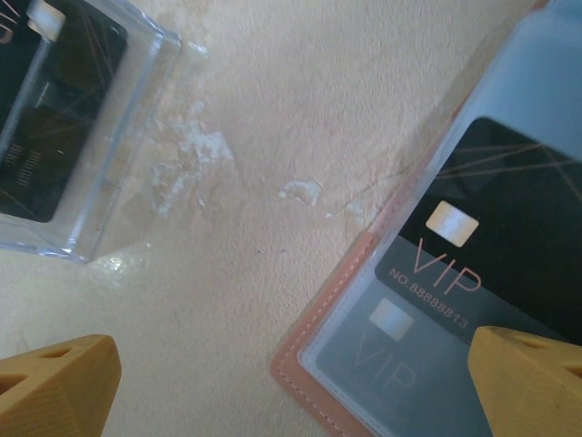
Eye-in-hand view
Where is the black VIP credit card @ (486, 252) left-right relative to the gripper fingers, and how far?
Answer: right 54 mm
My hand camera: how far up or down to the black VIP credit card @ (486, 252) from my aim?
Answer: up 20 mm
